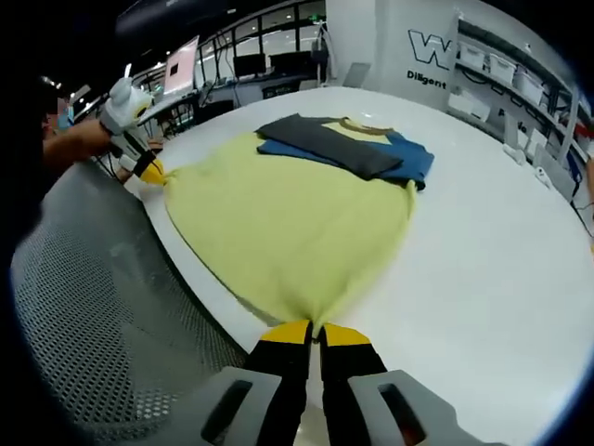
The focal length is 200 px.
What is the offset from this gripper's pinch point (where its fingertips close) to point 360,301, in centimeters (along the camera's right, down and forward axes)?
(3.2, 0.0, 2.2)

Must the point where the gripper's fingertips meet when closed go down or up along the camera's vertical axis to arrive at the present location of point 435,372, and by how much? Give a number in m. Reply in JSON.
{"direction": "down", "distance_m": 0.054}

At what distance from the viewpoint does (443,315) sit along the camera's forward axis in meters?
0.131

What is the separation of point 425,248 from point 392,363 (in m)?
0.121

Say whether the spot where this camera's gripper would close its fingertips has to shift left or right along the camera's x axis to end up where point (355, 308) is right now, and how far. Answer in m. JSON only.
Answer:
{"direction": "right", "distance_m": 0.027}

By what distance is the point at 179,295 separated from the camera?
0.160m

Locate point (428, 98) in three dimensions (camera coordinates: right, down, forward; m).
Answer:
(1.525, -1.685, 1.694)

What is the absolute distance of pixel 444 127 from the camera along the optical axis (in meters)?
0.492

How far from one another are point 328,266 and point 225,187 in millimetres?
190

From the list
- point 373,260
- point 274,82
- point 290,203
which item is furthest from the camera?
point 274,82

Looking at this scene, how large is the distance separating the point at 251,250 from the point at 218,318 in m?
0.073

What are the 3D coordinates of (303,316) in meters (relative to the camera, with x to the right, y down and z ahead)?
(-0.002, 0.060, 0.134)

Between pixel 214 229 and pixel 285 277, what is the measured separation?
0.346 feet

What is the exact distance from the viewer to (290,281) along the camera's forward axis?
161 mm

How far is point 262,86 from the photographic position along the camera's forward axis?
1.719m

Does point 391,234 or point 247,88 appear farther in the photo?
point 247,88

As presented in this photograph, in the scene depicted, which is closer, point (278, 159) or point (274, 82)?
point (278, 159)

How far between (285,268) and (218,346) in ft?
0.298

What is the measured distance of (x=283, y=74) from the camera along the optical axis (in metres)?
2.016

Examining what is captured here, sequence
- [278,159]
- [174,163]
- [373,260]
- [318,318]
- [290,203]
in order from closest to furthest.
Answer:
[318,318], [373,260], [290,203], [278,159], [174,163]

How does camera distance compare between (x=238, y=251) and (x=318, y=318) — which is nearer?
(x=318, y=318)

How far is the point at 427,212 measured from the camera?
0.214 m

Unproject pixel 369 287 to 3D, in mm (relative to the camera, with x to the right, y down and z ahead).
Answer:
(53, 46, 157)

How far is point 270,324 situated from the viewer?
139 millimetres

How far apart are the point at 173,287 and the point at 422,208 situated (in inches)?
11.99

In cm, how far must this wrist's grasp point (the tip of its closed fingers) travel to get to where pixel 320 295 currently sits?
1.9

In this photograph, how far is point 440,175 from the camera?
27.3 centimetres
